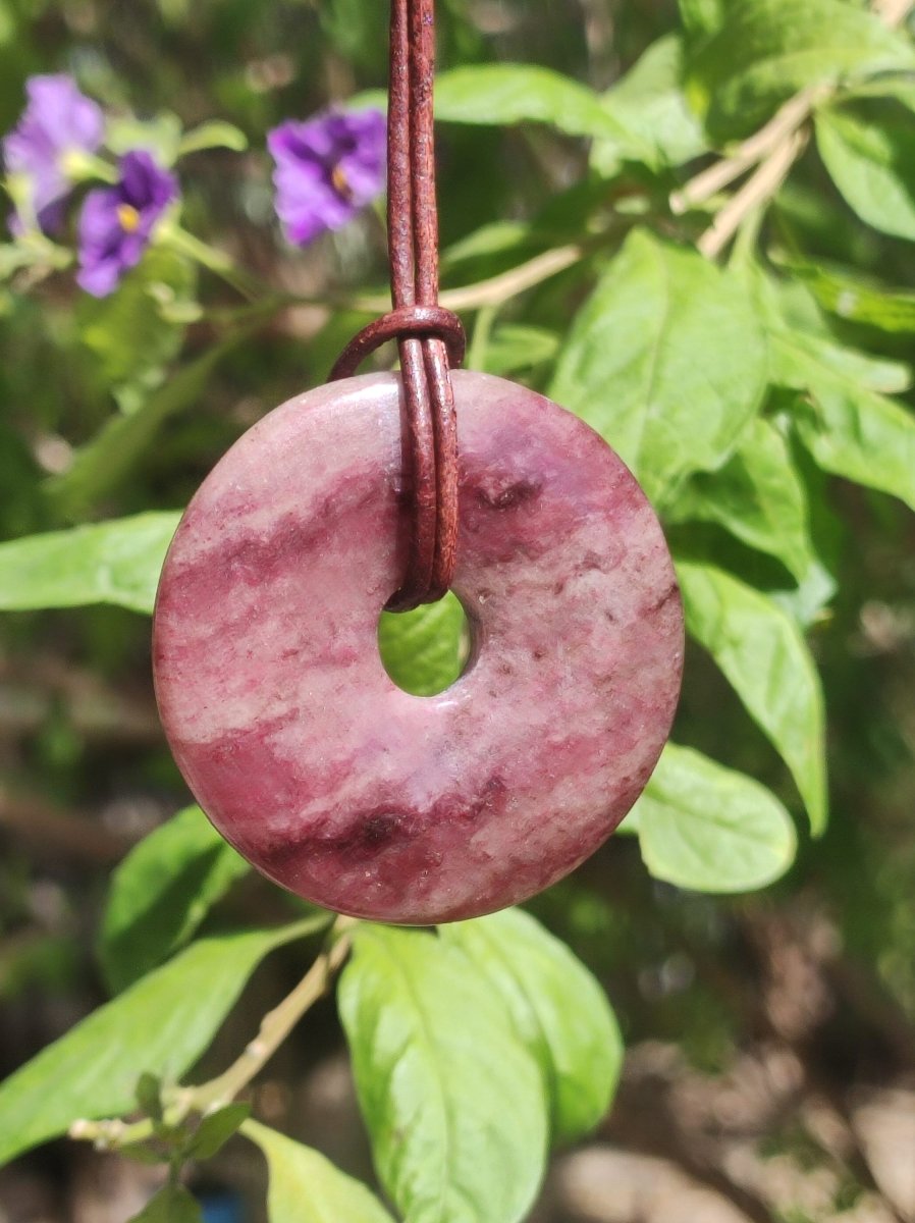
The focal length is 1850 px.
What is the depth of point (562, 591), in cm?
13.7
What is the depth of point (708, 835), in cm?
17.3
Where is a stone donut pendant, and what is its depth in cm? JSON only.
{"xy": [335, 698], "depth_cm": 13.4}
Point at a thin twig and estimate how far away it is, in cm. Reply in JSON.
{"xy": [243, 1064], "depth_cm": 16.9}
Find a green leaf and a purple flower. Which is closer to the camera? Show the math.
Green leaf: at (665, 362), depth: about 16.7 cm
Purple flower: at (121, 221), depth: about 20.6 cm
Comparison: 16.7 < 20.6
Answer: green leaf
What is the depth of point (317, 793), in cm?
13.4
